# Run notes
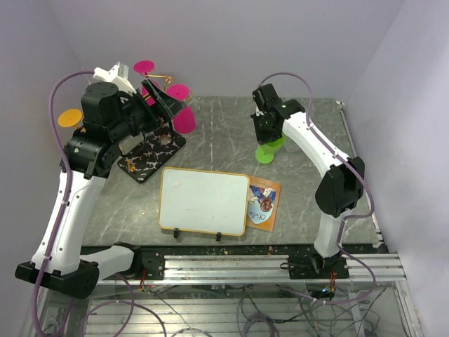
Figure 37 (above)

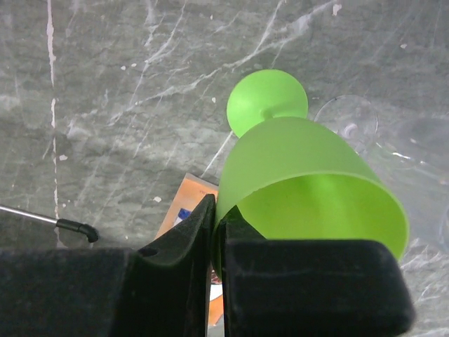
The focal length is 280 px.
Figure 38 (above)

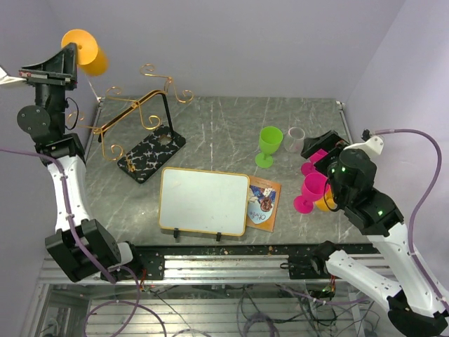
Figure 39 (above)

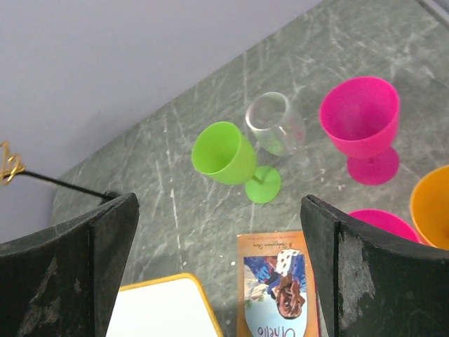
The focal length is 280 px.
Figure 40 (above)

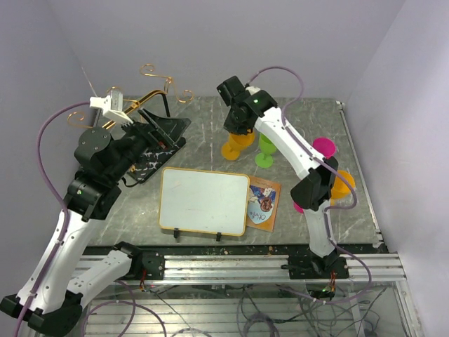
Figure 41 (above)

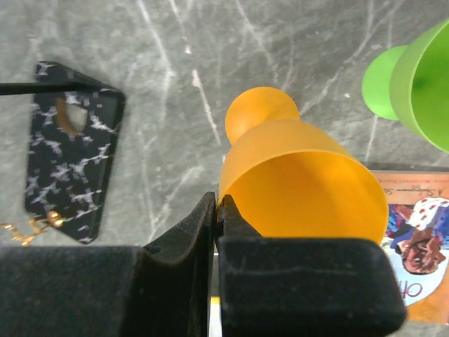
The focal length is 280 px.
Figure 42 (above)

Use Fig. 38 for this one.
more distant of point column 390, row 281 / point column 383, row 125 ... Point column 383, row 125
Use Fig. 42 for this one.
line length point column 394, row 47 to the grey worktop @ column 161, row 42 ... 26.3 cm
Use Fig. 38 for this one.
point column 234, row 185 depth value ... 12.0 cm
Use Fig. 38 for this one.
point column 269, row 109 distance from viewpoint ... 25.3 cm
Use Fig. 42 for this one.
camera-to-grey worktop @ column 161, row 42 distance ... 34.2 cm
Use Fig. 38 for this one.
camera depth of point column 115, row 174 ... 30.8 cm
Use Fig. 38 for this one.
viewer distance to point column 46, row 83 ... 27.2 cm
